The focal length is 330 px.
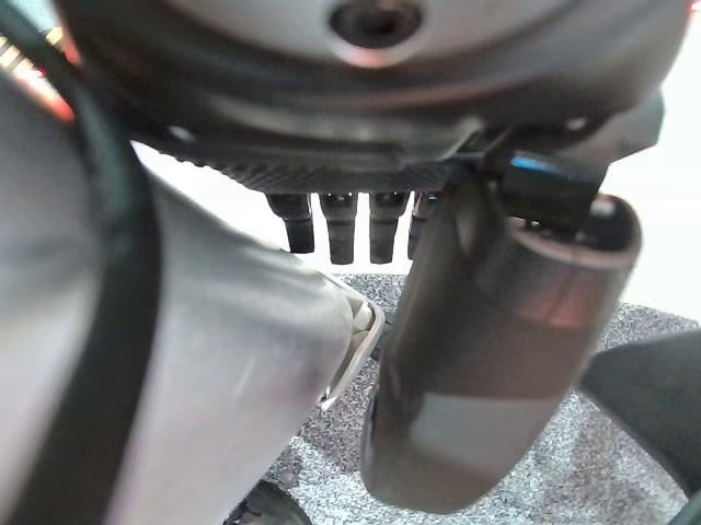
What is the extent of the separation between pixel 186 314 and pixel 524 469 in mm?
524

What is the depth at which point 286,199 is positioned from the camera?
4.52 inches

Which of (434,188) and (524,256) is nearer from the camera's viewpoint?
(524,256)

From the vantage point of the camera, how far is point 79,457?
0.052 metres

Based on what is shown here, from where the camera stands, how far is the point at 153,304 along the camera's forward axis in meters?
0.060

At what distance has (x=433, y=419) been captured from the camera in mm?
78

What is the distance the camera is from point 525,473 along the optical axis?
0.454 meters

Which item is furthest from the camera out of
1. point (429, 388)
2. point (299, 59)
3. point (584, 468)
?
point (584, 468)

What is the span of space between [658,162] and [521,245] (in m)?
0.714

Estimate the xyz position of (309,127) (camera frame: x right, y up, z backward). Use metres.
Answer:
(-0.010, 0.024, -0.053)

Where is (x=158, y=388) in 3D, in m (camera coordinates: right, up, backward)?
(-0.040, -0.021, -0.063)

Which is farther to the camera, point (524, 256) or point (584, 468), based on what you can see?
point (584, 468)

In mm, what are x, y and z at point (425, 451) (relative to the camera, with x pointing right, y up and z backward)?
(14, -44, -85)

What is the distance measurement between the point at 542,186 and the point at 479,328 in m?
0.027

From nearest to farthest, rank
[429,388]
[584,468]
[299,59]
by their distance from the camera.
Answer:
[299,59] < [429,388] < [584,468]

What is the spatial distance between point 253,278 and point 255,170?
1.23 inches

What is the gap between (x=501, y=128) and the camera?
5.3cm

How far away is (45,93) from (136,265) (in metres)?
0.026

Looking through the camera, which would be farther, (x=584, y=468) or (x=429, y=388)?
(x=584, y=468)

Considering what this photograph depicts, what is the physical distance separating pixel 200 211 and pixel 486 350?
70 millimetres

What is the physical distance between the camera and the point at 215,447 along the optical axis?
0.256 feet

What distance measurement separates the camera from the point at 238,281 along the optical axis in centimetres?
8.1

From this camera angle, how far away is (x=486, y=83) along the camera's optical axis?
0.046m
